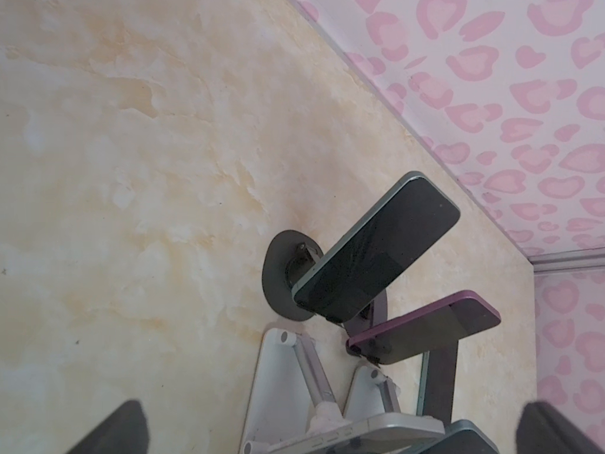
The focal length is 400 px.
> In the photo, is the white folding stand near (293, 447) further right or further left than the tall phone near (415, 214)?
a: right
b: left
b: left
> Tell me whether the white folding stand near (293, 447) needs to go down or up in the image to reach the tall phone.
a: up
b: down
a: up
